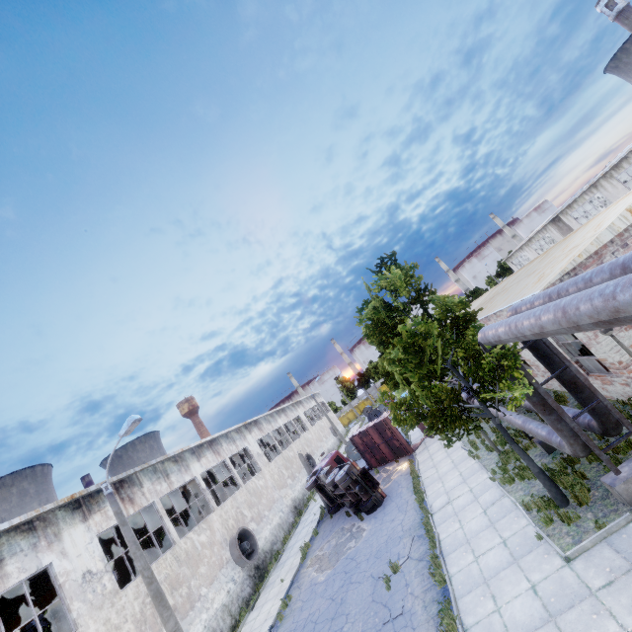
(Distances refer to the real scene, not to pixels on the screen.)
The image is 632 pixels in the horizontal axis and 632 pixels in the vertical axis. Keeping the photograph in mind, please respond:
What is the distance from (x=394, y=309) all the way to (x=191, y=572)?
17943mm

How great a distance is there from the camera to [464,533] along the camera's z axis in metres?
11.1

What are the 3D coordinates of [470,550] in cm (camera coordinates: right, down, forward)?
(499, 757, 1020)

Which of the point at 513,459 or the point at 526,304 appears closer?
the point at 526,304

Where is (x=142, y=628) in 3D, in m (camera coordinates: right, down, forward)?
(-7.47, 13.48, 13.62)

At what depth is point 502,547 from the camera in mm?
9406

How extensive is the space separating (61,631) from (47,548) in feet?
20.0

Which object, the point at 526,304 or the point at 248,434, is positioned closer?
the point at 526,304

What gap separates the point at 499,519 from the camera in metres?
10.6

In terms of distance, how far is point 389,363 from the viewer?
958 inches

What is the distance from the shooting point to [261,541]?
23031mm

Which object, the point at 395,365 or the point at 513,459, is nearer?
the point at 513,459

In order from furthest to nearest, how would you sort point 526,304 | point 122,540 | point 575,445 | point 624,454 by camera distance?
point 122,540, point 624,454, point 575,445, point 526,304

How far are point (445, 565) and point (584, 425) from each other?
248 inches

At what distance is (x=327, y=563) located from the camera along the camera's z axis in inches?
652

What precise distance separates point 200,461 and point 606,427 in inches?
921

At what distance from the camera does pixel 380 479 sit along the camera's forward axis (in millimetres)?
22922

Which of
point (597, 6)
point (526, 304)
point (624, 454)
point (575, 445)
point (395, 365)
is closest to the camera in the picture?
point (597, 6)

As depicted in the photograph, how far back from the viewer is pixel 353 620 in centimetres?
1108

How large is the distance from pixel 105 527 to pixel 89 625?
3601 mm

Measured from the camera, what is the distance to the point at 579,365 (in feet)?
41.8

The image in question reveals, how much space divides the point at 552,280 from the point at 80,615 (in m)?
21.6

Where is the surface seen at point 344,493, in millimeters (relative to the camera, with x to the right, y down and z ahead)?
(1998, 12586, 22438)
